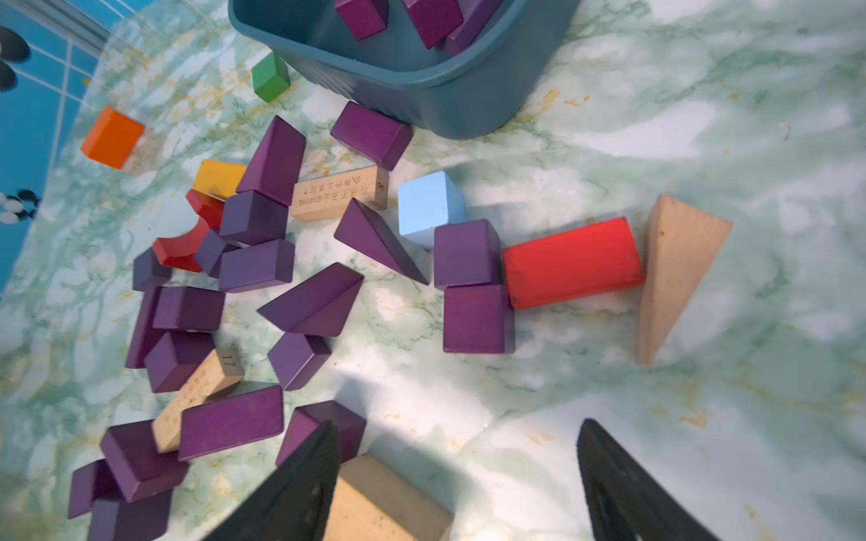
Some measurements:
Query: In a mirrored, selfie-style preview of this shot, which way from the tan wedge at (674,266) is the light-blue cube at (431,206): right or left?
Result: right
Query: To get the tan wedge at (674,266) sliding toward the red arch at (183,253), which side of it do I hit, left or right, camera view?
Result: right
Query: If a person described the light-blue cube at (431,206) as being to the left of the red bar at (572,262) here, did they get it right?
Result: yes
Query: To push the red bar at (572,262) off the nearer of the photo's left and right edges, which side of it do I poke, left or right?
Result: left
